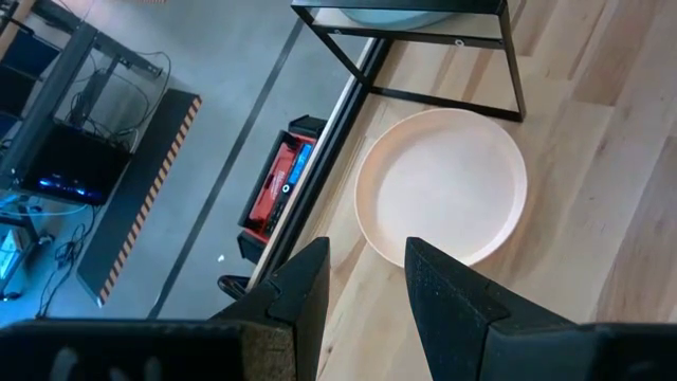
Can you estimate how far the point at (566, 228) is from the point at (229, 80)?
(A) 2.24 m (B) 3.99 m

A

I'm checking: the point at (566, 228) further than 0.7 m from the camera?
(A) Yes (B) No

B

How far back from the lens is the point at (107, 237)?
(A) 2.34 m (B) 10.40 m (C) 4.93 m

A

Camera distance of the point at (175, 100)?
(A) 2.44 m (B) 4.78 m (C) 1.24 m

A

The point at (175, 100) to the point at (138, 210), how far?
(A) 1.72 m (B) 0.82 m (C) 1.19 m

B

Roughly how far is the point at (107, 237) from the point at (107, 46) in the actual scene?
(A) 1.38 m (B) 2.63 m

A

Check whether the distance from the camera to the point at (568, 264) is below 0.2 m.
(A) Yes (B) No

B

